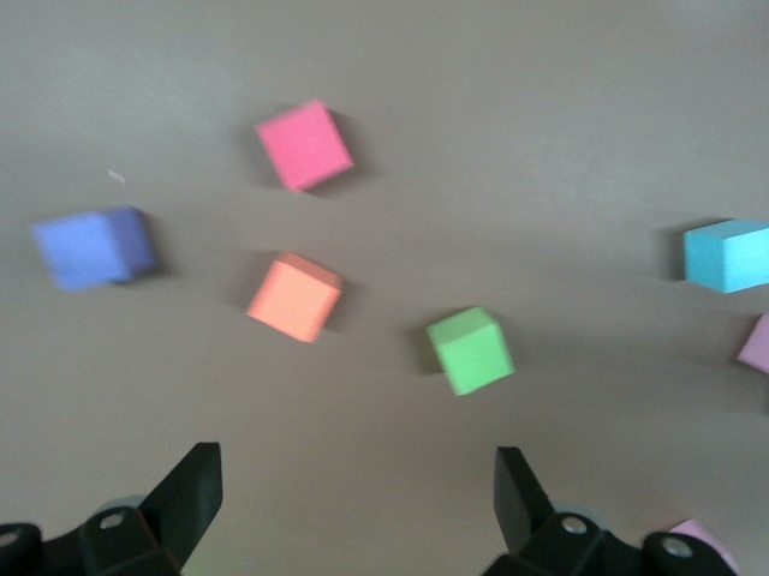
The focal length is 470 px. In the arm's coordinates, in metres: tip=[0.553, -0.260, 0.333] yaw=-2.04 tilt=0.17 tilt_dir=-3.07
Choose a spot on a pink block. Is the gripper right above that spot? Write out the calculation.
Pink block: pixel (308, 153)
Going straight down, the gripper lands at: (349, 278)
Gap right in the picture ≈ -0.031 m
Gap up in the picture ≈ 0.123 m
Picture right, in the arm's axes = (cos(yaw), sin(yaw)) = (cos(-2.04), sin(-2.04)) = (-0.452, -0.892)
Picture up, in the arm's axes = (-sin(yaw), cos(yaw)) = (0.892, -0.452)
Move = gap right · picture right + gap up · picture up = -0.031 · (-0.452, -0.892) + 0.123 · (0.892, -0.452) = (0.124, -0.028) m
New position = tip + move = (0.553, -0.260) + (0.124, -0.028) = (0.677, -0.288) m
Distance to move = √(0.124² + (-0.028)²) = 0.127 m
Lined up (within 0.02 m)? 0.127 ≥ 0.02, so no
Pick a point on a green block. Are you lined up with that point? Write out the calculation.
Green block: pixel (469, 341)
Going straight down, the gripper lands at: (349, 278)
Gap right in the picture ≈ 0.113 m
Gap up in the picture ≈ -0.056 m
Picture right, in the arm's axes = (cos(yaw), sin(yaw)) = (cos(-2.04), sin(-2.04)) = (-0.452, -0.892)
Picture up, in the arm's axes = (-sin(yaw), cos(yaw)) = (0.892, -0.452)
Move = gap right · picture right + gap up · picture up = 0.113 · (-0.452, -0.892) + (-0.056) · (0.892, -0.452) = (-0.101, -0.075) m
New position = tip + move = (0.553, -0.260) + (-0.101, -0.075) = (0.452, -0.335) m
Distance to move = √((-0.101)² + (-0.075)²) = 0.126 m
Lined up (within 0.02 m)? 0.126 ≥ 0.02, so no
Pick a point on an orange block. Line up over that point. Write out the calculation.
Orange block: pixel (297, 294)
Going straight down, the gripper lands at: (349, 278)
Gap right in the picture ≈ -0.048 m
Gap up in the picture ≈ -0.001 m
Picture right, in the arm's axes = (cos(yaw), sin(yaw)) = (cos(-2.04), sin(-2.04)) = (-0.452, -0.892)
Picture up, in the arm's axes = (-sin(yaw), cos(yaw)) = (0.892, -0.452)
Move = gap right · picture right + gap up · picture up = -0.048 · (-0.452, -0.892) + (-0.001) · (0.892, -0.452) = (0.021, 0.043) m
New position = tip + move = (0.553, -0.260) + (0.021, 0.043) = (0.574, -0.217) m
Distance to move = √(0.021² + 0.043²) = 0.048 m
Lined up already (within 0.02 m)? 0.048 ≥ 0.02, so no
